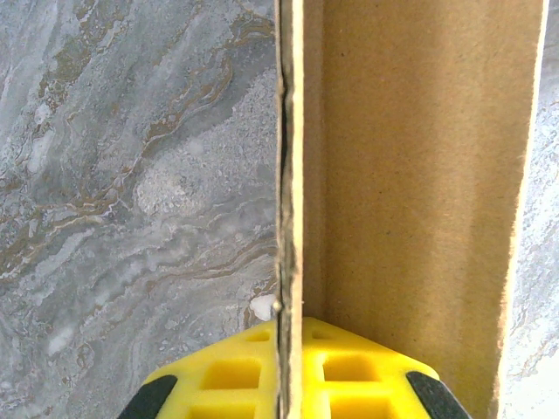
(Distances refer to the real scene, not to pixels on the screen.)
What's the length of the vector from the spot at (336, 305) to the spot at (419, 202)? 32 millimetres
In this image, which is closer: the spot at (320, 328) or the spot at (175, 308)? The spot at (320, 328)
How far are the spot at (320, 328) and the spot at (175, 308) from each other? 209 millimetres
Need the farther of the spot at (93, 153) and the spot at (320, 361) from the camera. The spot at (93, 153)
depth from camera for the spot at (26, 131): 278 millimetres
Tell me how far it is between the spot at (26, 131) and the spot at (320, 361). 317 millimetres
